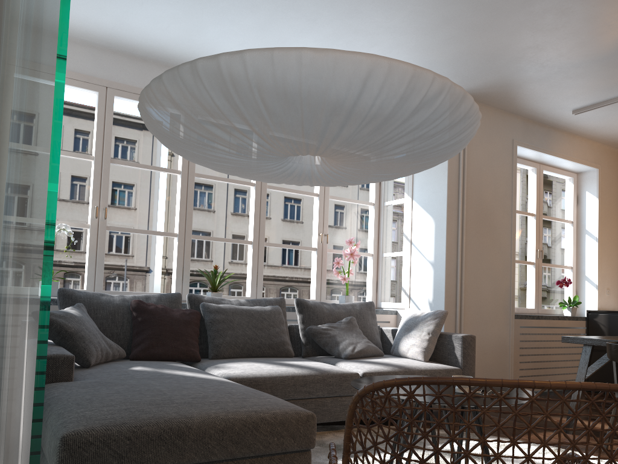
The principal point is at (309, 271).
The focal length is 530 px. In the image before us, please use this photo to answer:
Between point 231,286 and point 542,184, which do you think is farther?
point 231,286

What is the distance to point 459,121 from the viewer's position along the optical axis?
6.65 feet

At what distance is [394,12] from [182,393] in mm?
2804

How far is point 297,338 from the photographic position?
4360 mm

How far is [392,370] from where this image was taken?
368 cm

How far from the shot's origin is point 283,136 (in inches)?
78.3

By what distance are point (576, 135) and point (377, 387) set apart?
5.81 meters

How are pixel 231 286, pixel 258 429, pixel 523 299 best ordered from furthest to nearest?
pixel 231 286 → pixel 523 299 → pixel 258 429

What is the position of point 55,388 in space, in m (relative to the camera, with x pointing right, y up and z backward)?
(-1.11, -0.51, -2.33)

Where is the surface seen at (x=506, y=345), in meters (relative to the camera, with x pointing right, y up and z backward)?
(1.91, -0.71, -5.16)

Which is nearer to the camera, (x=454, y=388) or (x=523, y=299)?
(x=454, y=388)

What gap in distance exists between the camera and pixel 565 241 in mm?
25605

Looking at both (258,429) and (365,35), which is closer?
(258,429)

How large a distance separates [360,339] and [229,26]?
2.52m

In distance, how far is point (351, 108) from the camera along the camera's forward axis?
5.94 feet

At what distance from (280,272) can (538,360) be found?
4901 centimetres

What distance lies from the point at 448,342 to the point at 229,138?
8.95 ft

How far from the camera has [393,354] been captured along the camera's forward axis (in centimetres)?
443

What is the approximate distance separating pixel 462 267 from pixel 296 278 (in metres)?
49.3

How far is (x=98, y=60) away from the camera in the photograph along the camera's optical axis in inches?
164

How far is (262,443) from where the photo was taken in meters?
2.03

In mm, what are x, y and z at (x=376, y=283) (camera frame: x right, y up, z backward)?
(706, -113, -5552)

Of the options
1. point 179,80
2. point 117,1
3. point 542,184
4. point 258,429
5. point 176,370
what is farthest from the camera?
point 542,184
